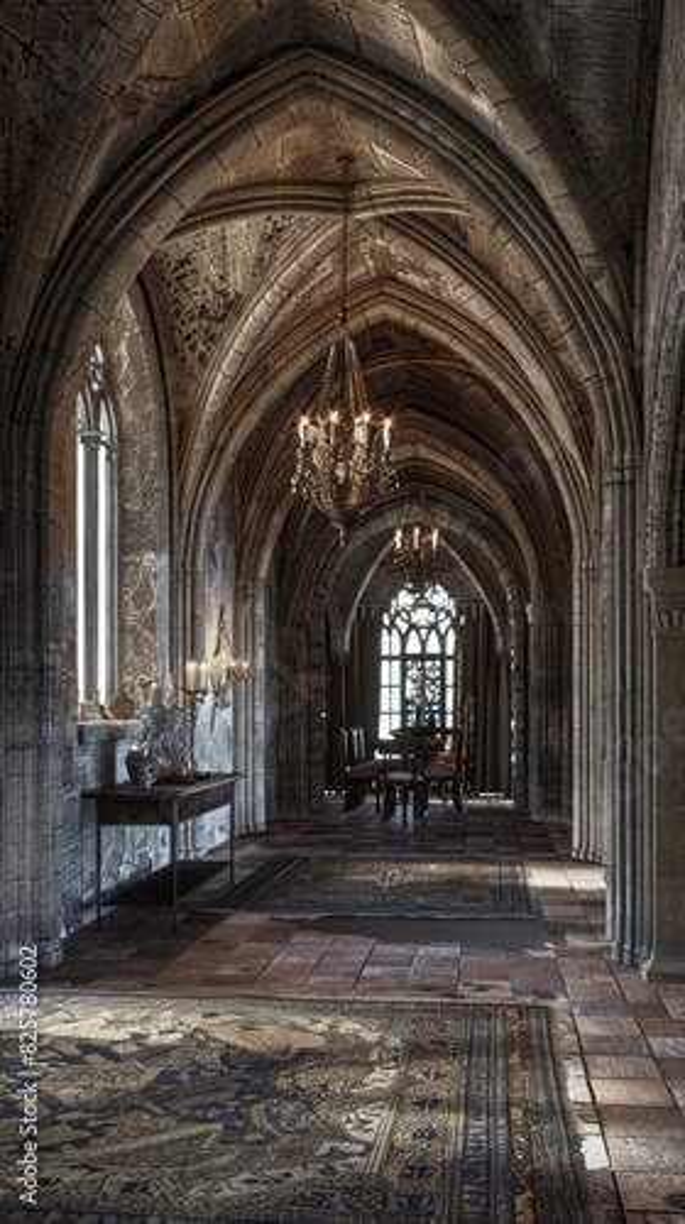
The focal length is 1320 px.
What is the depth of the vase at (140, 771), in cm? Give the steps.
Edges: (140, 749), (140, 788)
True size ≈ 22.9 cm
Apparent size = 788 - 749 = 39 px
Depth = focal length * true size / apparent size = 1320 * 22.9 / 39 = 775.1 cm
